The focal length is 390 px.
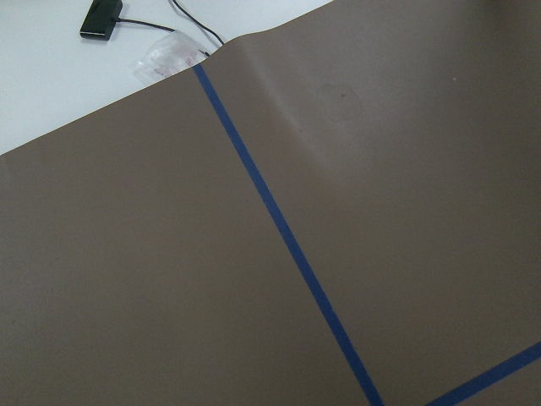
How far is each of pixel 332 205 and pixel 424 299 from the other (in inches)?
4.49

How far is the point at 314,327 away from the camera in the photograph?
33.6 centimetres

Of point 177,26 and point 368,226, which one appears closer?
point 368,226

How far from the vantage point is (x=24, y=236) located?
392mm

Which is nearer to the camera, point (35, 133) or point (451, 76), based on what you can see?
point (451, 76)

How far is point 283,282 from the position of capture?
0.351 meters

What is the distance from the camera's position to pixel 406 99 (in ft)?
1.297

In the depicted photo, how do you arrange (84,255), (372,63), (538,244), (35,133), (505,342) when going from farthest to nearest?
(35,133)
(372,63)
(84,255)
(538,244)
(505,342)

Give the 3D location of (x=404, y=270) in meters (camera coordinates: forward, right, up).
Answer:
(0.343, 0.117, -0.057)

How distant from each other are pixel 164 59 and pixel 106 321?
35.3cm

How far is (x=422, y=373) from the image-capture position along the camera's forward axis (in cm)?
31.7

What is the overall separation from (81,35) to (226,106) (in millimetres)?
306

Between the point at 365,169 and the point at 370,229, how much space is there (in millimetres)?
59

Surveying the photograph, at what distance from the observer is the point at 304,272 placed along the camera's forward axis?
351 mm

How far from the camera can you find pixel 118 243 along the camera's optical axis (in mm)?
379

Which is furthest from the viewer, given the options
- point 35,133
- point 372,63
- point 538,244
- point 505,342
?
point 35,133

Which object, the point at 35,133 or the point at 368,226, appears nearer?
the point at 368,226

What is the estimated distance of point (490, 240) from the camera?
13.54 inches

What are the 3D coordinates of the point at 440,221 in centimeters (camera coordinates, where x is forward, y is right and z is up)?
(35.3, 15.3, -1.5)

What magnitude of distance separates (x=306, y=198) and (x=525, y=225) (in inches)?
7.65

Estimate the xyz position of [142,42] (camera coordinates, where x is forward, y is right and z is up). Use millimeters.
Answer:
(551, -180, 227)

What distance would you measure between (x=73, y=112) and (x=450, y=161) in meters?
0.467

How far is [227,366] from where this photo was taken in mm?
334
